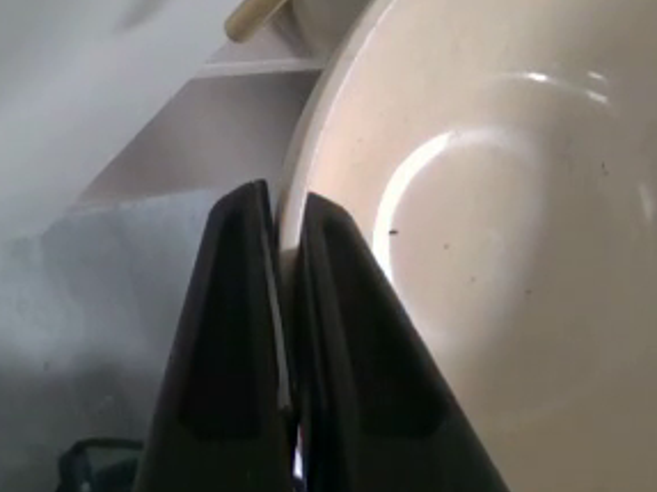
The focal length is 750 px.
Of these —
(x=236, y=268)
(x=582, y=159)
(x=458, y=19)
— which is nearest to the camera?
(x=236, y=268)

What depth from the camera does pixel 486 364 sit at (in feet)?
0.556

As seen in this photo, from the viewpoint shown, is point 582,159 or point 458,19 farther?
point 582,159

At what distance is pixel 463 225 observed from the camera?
166 mm

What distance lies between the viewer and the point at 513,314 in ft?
0.560

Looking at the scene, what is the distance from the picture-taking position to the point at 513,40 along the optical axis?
151 millimetres

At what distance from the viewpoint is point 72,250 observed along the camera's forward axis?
2.487ft

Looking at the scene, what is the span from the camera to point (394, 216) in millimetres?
159

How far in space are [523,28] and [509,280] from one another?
5.3 centimetres

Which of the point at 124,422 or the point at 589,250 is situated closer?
the point at 589,250

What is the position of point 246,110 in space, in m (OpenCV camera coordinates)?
(-0.085, -0.137, 0.754)

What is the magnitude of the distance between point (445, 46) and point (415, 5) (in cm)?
2.1

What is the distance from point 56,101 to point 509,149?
24.7cm

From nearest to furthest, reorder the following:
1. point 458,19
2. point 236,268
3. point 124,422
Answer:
point 236,268, point 458,19, point 124,422

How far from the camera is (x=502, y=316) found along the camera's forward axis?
6.70 inches

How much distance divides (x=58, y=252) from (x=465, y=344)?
0.660 meters

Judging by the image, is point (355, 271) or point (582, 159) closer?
point (355, 271)

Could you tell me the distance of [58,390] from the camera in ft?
2.371

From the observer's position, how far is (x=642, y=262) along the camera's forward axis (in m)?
0.173

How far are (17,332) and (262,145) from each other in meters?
0.310

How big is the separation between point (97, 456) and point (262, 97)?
1.296 feet

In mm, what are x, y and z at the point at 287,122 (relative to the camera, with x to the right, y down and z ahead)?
(-45, -129, 779)

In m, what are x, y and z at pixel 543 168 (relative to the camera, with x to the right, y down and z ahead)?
(0.046, -0.017, 0.169)
